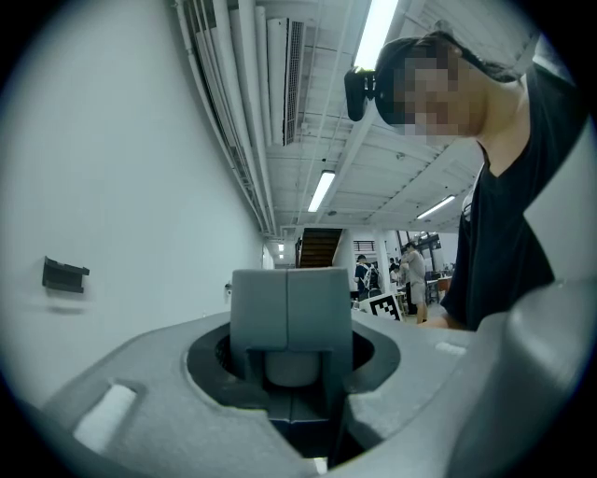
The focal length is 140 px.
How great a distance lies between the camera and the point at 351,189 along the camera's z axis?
8.954 ft

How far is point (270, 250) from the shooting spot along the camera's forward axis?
423.5 cm

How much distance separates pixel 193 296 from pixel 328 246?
363.2 cm

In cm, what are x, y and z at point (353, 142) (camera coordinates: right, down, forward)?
(72.4, -119.5, 149.9)

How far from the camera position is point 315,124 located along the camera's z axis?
1444mm

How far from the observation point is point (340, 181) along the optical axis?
7.224 ft

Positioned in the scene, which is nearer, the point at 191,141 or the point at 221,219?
the point at 191,141

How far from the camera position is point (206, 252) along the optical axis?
128.5cm

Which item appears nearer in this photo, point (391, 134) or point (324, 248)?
point (391, 134)

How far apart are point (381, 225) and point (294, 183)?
10.150ft

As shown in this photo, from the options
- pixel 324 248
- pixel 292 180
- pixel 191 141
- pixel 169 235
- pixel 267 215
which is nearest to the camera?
pixel 169 235

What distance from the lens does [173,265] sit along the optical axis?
800 millimetres

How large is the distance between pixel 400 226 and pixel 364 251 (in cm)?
154.4

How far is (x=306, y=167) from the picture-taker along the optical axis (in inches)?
85.24

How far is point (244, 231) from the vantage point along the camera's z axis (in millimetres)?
2608

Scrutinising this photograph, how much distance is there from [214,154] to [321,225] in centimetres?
312.7

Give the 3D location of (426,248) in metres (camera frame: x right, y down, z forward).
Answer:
(4.573, 0.383, 3.861)
